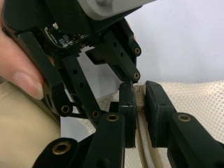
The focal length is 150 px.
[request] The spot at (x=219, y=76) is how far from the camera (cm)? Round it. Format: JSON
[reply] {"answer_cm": 17}
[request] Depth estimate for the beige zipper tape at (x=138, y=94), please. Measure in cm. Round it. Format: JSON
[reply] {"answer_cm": 12}
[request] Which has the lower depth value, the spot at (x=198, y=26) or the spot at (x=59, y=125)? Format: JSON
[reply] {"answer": "spot at (x=198, y=26)"}
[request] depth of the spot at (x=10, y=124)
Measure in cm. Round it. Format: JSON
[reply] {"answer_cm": 22}
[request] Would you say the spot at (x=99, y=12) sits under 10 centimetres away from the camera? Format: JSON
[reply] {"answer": true}
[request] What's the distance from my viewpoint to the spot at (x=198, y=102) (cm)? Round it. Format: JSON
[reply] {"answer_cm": 16}
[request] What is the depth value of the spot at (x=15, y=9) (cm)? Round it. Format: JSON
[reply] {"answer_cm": 8}
